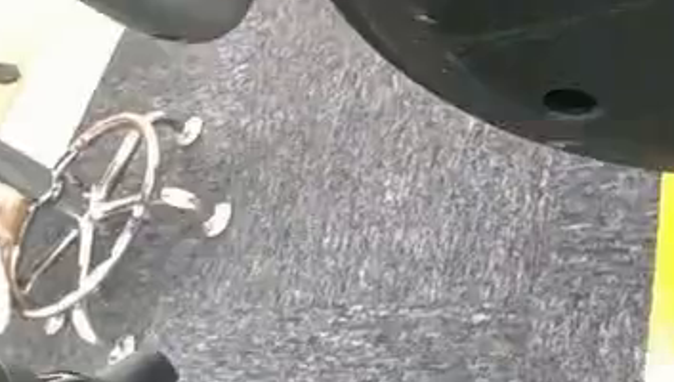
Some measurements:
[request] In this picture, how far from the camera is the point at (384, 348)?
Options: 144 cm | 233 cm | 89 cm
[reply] 89 cm
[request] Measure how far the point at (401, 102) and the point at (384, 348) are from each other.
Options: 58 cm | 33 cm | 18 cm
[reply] 33 cm
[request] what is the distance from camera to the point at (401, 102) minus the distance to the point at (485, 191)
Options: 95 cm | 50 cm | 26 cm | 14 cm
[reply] 14 cm
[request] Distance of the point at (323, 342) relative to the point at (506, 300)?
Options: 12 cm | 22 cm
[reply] 22 cm
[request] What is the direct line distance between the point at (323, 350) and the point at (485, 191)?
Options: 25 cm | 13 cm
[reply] 25 cm
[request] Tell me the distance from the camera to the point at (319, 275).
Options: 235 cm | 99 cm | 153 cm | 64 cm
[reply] 99 cm
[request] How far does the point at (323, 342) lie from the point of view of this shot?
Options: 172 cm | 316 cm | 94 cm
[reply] 94 cm
